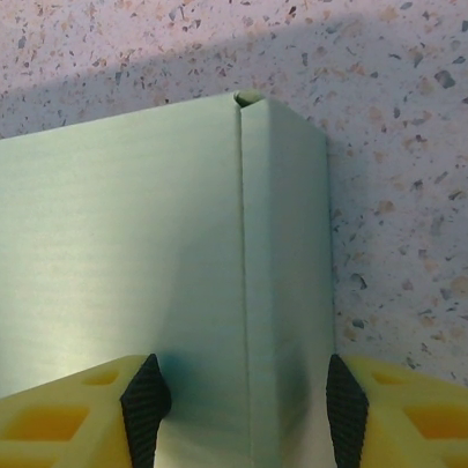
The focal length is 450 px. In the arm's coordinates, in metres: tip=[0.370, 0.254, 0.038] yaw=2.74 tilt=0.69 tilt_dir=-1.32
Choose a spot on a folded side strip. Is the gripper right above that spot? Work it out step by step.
Folded side strip: pixel (284, 275)
Going straight down, the gripper lands at: (244, 378)
Gap right in the image: about 0.010 m
Gap up in the image: about 0.022 m
Image right, in the arm's axes = (cos(yaw), sin(yaw)) = (cos(2.74), sin(2.74)) = (-0.920, 0.391)
Image up, in the arm's axes = (-sin(yaw), cos(yaw)) = (-0.391, -0.920)
Move = gap right * image right + gap up * image up = 0.010 * (-0.920, 0.391) + 0.022 * (-0.391, -0.920) = (-0.018, -0.016) m
New position = tip + move = (0.370, 0.254) + (-0.018, -0.016) = (0.352, 0.238) m
Length of the move = sqrt((-0.018)^2 + (-0.016)^2) = 0.024 m
Lined up (within 0.02 m)? 0.024 >= 0.02, so no
